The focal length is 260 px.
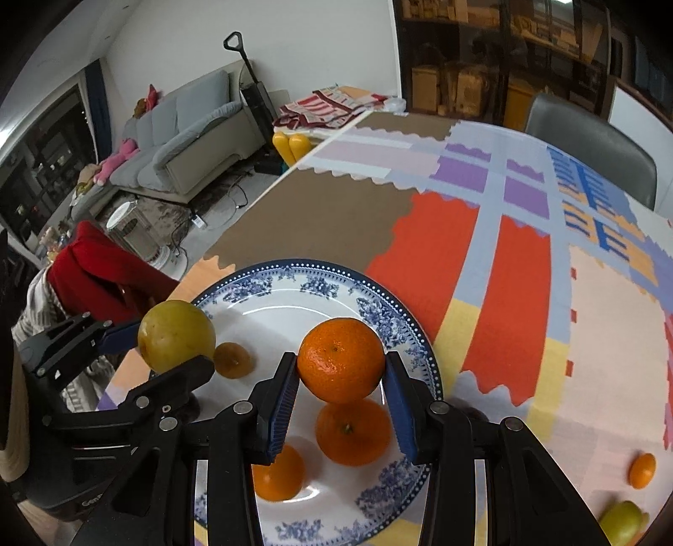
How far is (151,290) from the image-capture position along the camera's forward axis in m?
0.33

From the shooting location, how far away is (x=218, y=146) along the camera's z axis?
1422 millimetres

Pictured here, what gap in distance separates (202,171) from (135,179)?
36.54 inches

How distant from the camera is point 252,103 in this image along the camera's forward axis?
1.29 m

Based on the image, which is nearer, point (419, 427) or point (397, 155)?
point (419, 427)

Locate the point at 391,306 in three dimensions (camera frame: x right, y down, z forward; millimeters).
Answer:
(35, 11, 173)

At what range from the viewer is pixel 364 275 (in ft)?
0.62

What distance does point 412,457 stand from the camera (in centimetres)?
6.5

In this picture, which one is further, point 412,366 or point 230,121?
point 230,121

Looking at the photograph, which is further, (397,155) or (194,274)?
(397,155)

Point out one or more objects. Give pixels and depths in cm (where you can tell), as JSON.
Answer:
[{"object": "orange", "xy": [341, 359], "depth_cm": 10.2}, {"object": "pear", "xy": [177, 335], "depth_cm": 11.6}, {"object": "small brown fruit", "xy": [232, 360], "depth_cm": 15.7}, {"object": "colourful patchwork cloth", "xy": [505, 269], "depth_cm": 19.0}, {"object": "green-yellow fruit", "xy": [623, 521]}]

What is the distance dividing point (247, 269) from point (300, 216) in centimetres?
8.7

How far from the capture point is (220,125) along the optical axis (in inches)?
52.31

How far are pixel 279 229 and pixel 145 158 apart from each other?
264.3cm

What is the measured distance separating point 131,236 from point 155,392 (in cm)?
136.3

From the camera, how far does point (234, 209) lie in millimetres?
1540

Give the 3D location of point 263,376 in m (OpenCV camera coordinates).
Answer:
(-0.054, 0.061, 0.168)

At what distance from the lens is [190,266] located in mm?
1317
